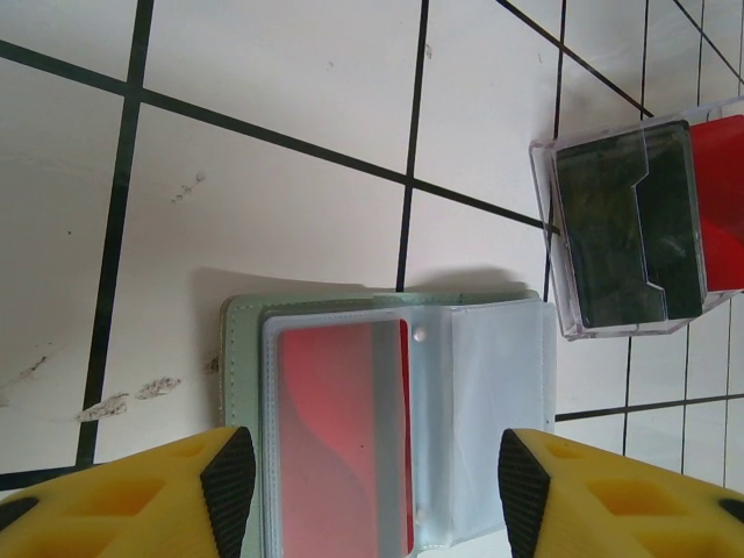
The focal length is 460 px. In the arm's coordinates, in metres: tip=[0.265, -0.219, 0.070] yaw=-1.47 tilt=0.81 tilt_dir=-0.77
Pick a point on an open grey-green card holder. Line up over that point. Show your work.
Open grey-green card holder: at (242, 350)
Spot straight below the gripper: (251, 396)
Error right in the picture ≈ -0.003 m
Error up in the picture ≈ 0.014 m
Picture right, in the arm's axes = (cos(yaw), sin(yaw)) = (cos(-1.47), sin(-1.47)) = (0.101, -0.995)
Picture up, in the arm's axes = (-sin(yaw), cos(yaw)) = (0.995, 0.101)
Move = error right · picture right + error up · picture up = -0.003 · (0.101, -0.995) + 0.014 · (0.995, 0.101) = (0.014, 0.004) m
New position = tip + move = (0.265, -0.219) + (0.014, 0.004) = (0.279, -0.215) m
Length of the move = √(0.014² + 0.004²) = 0.015 m
Lined up to begin with (within 0.02 m)? 0.015 < 0.02, so yes
